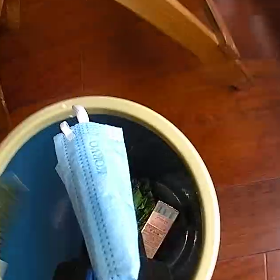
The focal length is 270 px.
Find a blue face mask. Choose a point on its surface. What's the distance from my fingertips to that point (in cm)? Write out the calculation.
Where the fingertips would meet: at (115, 239), depth ≈ 12.9 cm
Blue face mask: at (99, 197), depth ≈ 10.0 cm
Forward = object depth − fingertip depth = 10.0 − 12.9 = -2.9 cm
Right of the fingertips ≈ -0.6 cm
Down from the fingertips ≈ -2.5 cm
Total distance = √(forward² + right² + down²) = √((-2.9)² + (-0.6)² + (-2.5)²) = 3.9 cm
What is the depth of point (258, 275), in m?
0.378
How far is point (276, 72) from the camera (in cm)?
42.8
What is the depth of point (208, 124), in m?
0.450
